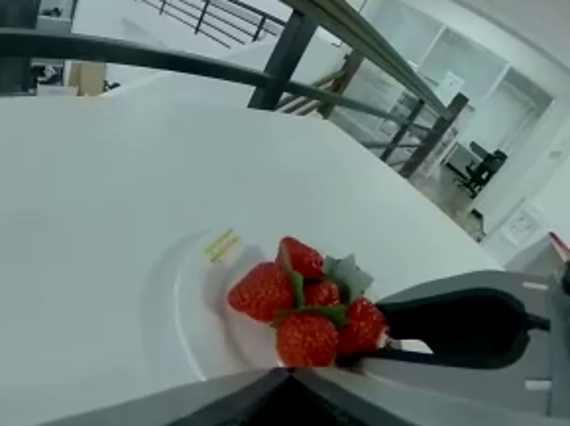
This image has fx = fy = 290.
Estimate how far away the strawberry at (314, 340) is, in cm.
14.7
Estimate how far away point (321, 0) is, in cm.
52.0
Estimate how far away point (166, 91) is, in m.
1.942
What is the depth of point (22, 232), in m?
0.132
